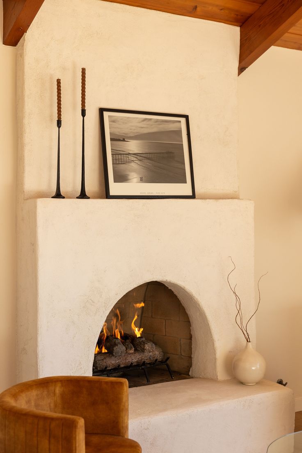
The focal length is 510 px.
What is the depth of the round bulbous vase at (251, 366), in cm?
344.9
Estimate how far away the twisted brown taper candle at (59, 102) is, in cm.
309.0
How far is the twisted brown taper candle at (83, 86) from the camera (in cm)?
314.3
